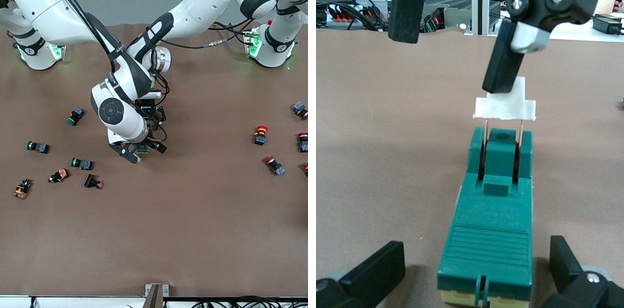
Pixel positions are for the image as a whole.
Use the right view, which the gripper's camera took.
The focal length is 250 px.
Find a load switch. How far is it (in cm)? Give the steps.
Position in the image: (490, 219)
Edges: (453, 216), (532, 216)
Size in the image = 532 - 453 = 79 px
Actual size: about 4.3 cm
Distance from the camera = focal length * actual size / size in the image = 250 * 4.3 / 79 = 13.6 cm
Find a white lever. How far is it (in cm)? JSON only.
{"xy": [505, 106], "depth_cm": 16.4}
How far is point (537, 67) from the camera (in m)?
0.45
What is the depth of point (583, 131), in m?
0.27
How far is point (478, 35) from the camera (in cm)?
63.4
